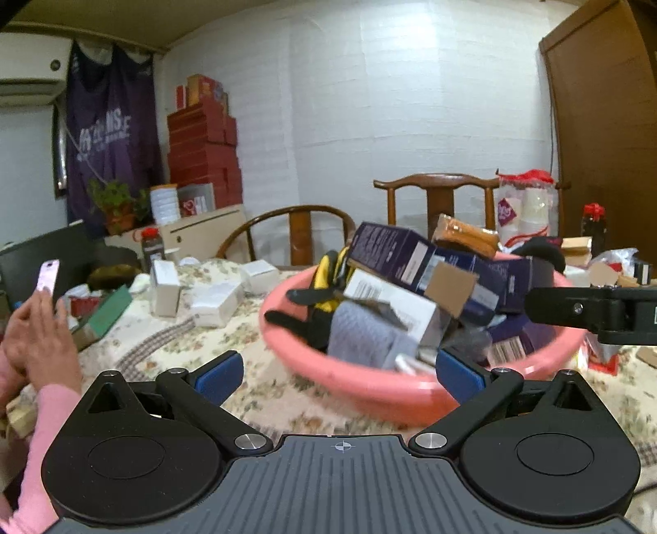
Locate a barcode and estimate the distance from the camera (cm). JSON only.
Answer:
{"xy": [367, 288], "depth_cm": 33.1}

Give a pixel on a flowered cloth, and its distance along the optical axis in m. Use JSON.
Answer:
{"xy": [173, 349], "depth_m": 0.416}

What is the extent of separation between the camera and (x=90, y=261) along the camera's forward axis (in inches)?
34.57

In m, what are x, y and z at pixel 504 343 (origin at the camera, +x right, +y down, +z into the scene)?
(0.139, 0.056, 0.230)

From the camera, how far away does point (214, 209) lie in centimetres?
131.4

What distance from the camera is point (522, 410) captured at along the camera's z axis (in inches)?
3.14

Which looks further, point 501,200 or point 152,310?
point 501,200

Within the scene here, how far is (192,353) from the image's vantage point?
410 mm

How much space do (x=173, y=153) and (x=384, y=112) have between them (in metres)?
1.061

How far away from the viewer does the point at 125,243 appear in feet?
3.309

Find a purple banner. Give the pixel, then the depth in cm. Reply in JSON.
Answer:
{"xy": [111, 136], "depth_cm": 115.4}

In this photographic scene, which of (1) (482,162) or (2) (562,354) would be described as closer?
(2) (562,354)

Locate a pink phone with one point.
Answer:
(48, 275)

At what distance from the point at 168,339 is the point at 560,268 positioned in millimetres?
601

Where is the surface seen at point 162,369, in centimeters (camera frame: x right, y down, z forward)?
(-25.4, 13.1, 37.0)

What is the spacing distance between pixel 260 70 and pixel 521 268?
5.564ft

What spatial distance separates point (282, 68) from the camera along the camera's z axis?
4.432 feet

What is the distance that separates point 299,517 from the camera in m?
0.039

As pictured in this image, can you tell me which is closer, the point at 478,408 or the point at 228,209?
the point at 478,408

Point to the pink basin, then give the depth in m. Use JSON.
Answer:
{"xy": [370, 386], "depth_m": 0.177}

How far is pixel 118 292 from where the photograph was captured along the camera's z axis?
0.455 meters

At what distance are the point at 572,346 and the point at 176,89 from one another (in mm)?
1694
